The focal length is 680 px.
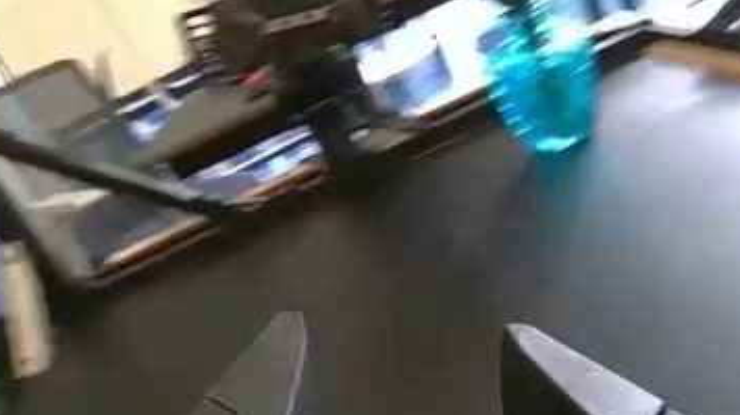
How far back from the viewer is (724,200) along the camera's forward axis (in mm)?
414

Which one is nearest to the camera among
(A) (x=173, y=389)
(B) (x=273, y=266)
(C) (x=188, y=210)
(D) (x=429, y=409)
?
(D) (x=429, y=409)

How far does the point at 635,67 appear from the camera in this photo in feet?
2.283

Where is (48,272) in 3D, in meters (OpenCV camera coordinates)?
(-0.356, 0.073, 0.751)

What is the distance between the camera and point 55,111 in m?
2.542

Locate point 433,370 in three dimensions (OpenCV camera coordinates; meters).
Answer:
(0.037, 0.095, 0.391)

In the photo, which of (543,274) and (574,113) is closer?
(543,274)

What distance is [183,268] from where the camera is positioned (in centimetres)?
73.5

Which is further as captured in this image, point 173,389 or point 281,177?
point 281,177

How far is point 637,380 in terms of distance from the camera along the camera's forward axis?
1.036 ft

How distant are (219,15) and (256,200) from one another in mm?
280

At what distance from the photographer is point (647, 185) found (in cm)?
46.9

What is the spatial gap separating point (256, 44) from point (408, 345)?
0.274 meters

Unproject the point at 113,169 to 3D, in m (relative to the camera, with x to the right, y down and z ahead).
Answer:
(-0.274, -0.040, 0.729)

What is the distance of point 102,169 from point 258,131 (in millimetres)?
439

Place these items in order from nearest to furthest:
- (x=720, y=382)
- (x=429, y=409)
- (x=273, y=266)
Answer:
(x=720, y=382)
(x=429, y=409)
(x=273, y=266)

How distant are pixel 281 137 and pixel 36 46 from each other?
2489 millimetres

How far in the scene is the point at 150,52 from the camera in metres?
3.223

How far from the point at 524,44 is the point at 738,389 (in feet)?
1.156

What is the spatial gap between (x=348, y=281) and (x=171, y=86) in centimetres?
288.8

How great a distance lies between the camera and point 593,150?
559 millimetres

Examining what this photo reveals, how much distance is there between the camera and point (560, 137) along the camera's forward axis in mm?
580

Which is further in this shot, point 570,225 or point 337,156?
point 337,156
